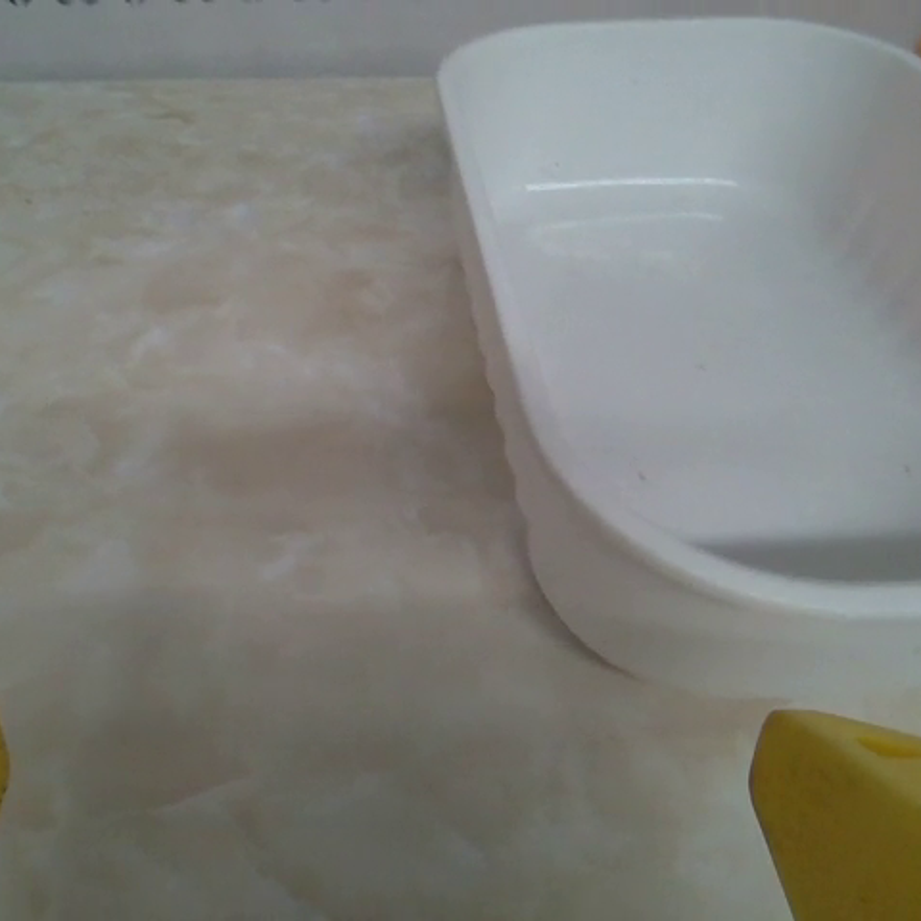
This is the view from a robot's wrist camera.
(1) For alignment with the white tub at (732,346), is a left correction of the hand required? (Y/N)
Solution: N
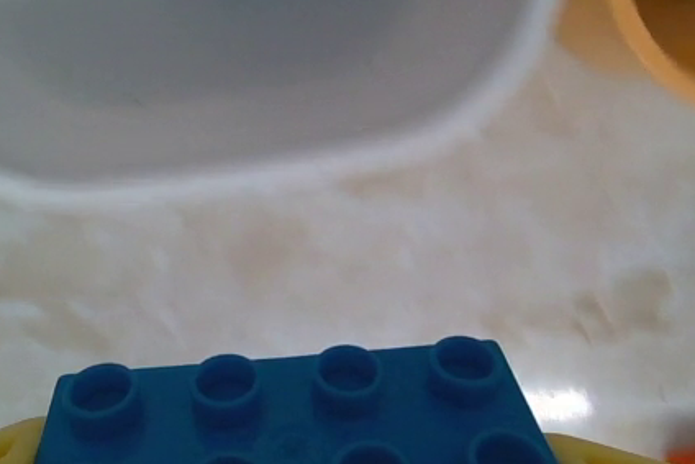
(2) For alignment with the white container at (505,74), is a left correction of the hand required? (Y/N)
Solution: N
